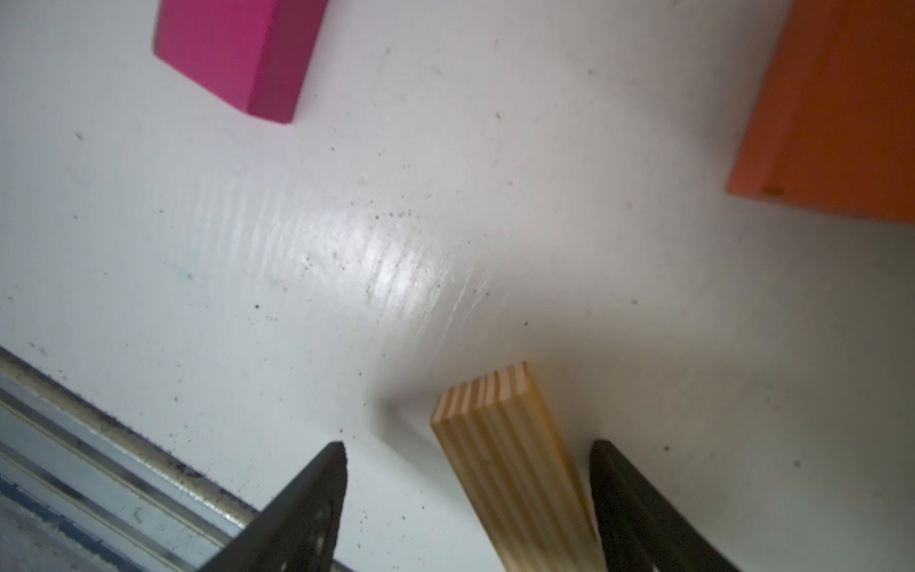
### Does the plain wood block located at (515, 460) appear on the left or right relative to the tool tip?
For the plain wood block located at (515, 460), it's right.

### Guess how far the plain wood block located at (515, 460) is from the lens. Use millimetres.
Depth: 87 mm.

